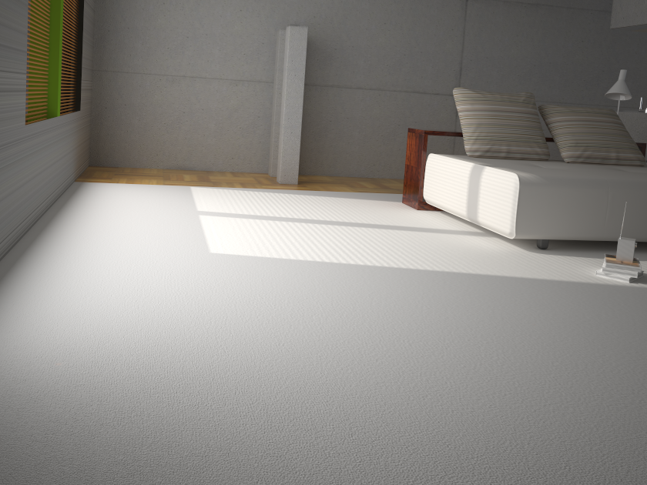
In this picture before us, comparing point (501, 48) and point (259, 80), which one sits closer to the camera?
point (259, 80)

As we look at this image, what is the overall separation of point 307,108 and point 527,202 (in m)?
4.08

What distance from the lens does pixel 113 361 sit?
2.34 meters

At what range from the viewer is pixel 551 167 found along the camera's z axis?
5.48 metres

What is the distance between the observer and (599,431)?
213 cm

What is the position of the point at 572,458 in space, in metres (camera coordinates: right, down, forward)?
(0.68, 0.58, 1.95)

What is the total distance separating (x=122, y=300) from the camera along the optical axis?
2979 millimetres

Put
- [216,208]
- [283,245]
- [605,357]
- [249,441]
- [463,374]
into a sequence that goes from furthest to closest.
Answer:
[216,208]
[283,245]
[605,357]
[463,374]
[249,441]

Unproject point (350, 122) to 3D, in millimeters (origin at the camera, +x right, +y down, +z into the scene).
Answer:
(326, -1474, 8254)

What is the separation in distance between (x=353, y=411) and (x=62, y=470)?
84 centimetres

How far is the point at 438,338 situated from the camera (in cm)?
282

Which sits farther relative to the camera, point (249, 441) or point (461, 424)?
point (461, 424)

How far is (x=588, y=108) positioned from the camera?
6239 mm

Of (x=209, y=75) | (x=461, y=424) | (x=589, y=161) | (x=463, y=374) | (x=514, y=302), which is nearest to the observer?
(x=461, y=424)

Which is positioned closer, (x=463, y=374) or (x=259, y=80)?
(x=463, y=374)

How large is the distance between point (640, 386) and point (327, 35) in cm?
631

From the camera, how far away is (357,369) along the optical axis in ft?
7.99

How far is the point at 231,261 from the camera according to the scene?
3.80 m

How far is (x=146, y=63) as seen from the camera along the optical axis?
7.55 metres

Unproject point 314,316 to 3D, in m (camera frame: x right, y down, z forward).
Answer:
(-0.04, 0.31, 2.98)

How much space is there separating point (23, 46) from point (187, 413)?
2.60 m

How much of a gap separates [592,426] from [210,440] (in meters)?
1.15

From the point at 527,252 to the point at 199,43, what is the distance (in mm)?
4720
